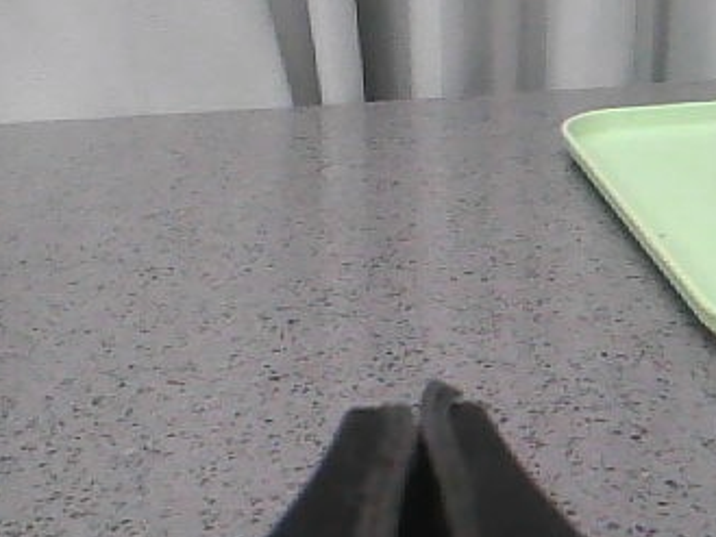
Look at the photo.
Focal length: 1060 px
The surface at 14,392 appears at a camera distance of 33.7 cm.
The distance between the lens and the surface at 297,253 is 42.7 cm.
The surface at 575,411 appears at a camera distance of 30.3 cm.
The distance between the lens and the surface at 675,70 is 68.2 cm.
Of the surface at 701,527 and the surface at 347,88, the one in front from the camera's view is the surface at 701,527.
